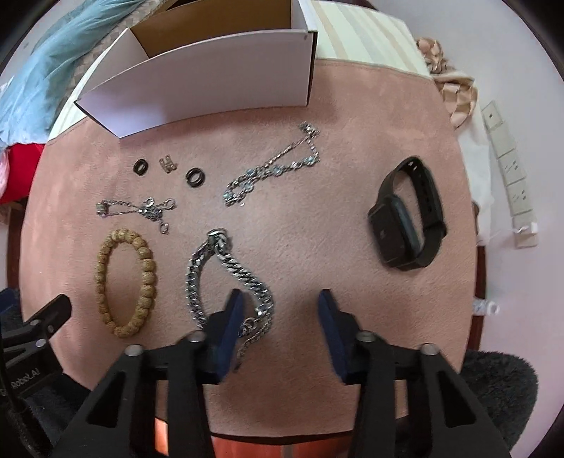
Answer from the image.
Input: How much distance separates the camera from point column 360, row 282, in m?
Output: 0.127 metres from the camera.
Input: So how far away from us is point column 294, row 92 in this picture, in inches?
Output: About 5.1 inches from the camera.
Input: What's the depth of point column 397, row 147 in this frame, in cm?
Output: It's about 13.9 centimetres away.
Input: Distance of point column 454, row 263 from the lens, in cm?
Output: 12.6 centimetres, roughly.
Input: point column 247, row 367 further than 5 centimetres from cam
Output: Yes.
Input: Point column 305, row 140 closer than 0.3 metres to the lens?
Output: Yes.
